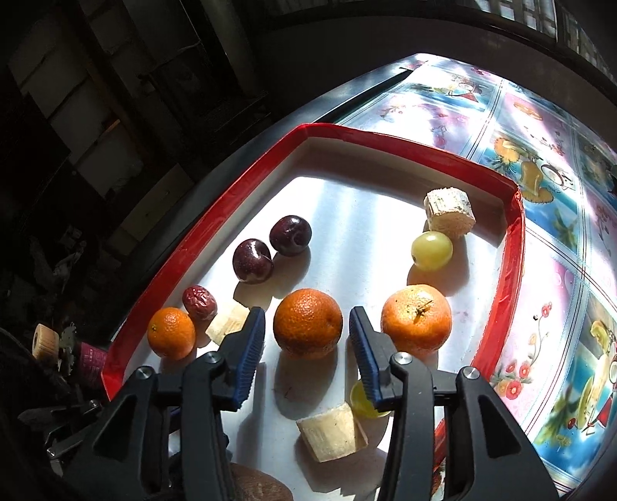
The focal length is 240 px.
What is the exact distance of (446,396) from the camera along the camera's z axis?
6.0 cm

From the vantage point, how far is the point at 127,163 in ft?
4.25

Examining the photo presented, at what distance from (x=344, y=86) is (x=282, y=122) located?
0.13 meters

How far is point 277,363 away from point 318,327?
0.04 metres

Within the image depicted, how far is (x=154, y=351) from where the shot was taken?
124 millimetres

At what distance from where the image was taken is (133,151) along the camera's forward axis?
1.27 metres

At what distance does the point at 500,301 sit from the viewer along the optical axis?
0.10 meters

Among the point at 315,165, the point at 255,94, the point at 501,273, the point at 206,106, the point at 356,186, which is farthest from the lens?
the point at 255,94

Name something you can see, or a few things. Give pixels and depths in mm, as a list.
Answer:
- red date [199, 303]: 142 mm
- grape [432, 250]: 117 mm
- red-rimmed tray [216, 227]: 177 mm
- pale chunk [449, 213]: 117 mm
- mandarin [307, 323]: 105 mm

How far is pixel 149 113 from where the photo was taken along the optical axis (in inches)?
42.52

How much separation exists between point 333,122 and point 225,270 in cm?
20.8

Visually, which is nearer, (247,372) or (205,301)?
(247,372)

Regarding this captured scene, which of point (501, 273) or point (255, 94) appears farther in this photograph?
point (255, 94)

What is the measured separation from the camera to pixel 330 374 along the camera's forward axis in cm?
11.7

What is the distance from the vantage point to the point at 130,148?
1245 millimetres

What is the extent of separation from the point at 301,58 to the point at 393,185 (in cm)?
154.1

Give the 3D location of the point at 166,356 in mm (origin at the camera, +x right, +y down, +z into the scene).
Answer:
(-90, 66, 124)

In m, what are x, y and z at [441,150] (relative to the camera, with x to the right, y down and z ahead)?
(0.099, -0.075, 0.140)
